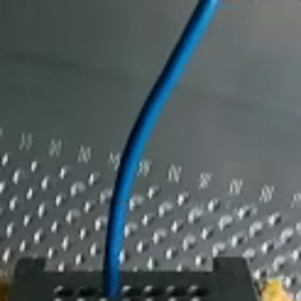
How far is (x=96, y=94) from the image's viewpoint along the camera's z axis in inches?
18.40

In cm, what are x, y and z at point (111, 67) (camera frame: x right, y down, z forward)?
(-2.4, -5.2, 46.2)

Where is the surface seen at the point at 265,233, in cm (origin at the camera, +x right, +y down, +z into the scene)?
(7.4, 5.4, 47.8)

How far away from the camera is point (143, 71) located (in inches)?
18.11

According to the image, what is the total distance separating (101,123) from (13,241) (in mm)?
106

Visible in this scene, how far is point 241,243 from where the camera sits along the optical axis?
48.2cm

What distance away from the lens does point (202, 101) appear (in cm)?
46.0

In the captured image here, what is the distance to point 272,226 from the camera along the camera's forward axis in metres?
0.476

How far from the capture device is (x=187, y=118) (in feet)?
1.523

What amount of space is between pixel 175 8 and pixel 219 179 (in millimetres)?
110

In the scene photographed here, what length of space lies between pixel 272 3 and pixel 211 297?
347 millimetres

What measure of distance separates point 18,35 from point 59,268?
15.9 cm

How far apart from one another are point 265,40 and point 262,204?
10.3cm

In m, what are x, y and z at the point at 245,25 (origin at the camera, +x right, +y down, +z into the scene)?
(0.056, -0.073, 0.445)

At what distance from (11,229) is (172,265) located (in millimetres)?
114

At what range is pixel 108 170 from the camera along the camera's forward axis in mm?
480

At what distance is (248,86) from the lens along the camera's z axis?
0.454 meters

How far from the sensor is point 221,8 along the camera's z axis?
444 millimetres
